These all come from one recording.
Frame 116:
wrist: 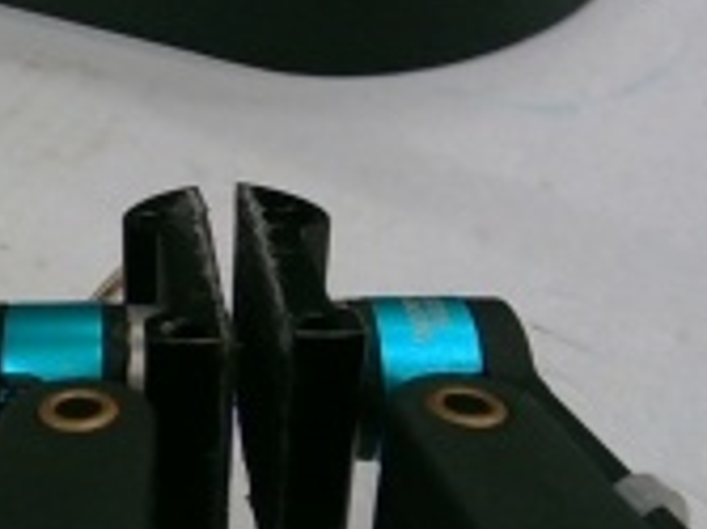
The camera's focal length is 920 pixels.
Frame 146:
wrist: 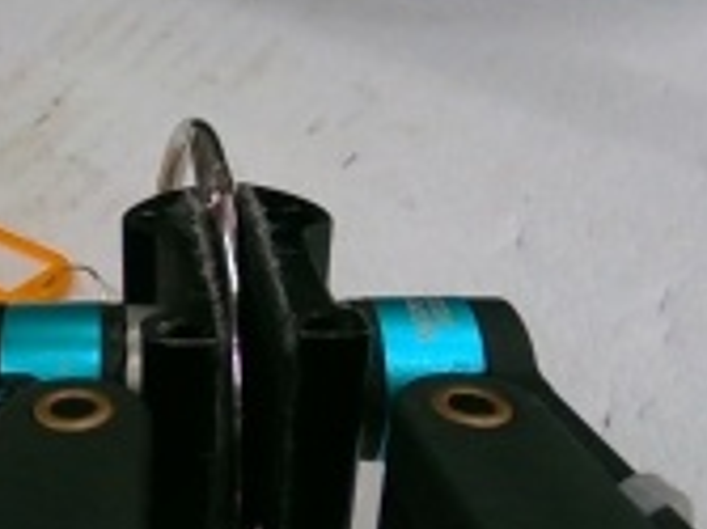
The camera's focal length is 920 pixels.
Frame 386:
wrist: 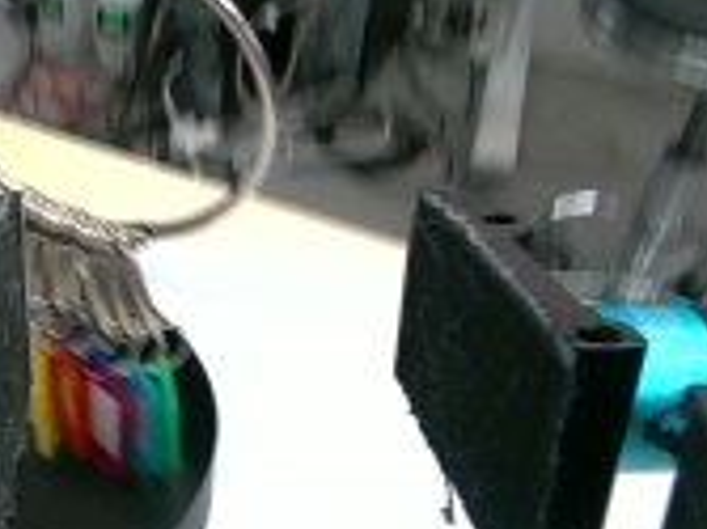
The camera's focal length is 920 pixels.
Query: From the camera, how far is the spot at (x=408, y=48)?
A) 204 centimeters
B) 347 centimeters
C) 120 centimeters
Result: A
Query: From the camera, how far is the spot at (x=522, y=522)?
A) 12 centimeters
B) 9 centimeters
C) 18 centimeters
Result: B
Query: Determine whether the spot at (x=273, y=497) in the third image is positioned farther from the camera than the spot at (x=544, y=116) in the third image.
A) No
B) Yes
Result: A
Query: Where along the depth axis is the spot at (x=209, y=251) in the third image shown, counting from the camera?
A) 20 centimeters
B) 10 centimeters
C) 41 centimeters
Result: C
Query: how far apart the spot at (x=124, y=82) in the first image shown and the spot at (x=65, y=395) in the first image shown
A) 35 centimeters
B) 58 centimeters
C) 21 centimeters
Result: C
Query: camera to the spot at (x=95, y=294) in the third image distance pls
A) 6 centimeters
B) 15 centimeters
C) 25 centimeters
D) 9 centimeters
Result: C
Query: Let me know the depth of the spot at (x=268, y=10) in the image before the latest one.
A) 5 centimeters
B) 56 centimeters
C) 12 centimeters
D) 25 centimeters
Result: D
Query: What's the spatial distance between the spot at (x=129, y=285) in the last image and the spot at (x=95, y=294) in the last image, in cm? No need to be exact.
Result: 1 centimeter.
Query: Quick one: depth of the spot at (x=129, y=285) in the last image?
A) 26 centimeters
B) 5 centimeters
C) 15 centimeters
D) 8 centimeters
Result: A
